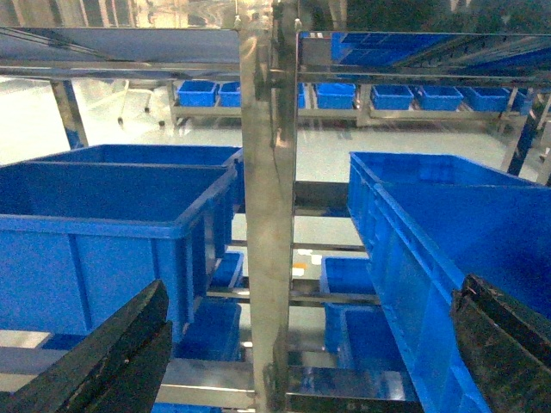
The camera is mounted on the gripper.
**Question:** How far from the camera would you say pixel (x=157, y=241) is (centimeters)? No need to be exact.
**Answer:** Its depth is about 40 cm.

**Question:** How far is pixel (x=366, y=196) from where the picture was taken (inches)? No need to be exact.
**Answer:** The depth is 30 in.

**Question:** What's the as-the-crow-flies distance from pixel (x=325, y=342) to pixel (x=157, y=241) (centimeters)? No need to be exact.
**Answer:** My estimate is 79 cm.

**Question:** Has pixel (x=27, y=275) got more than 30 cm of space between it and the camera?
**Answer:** yes

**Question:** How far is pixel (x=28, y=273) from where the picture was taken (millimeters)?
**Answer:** Around 430 mm.

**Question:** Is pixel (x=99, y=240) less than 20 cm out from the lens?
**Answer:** no

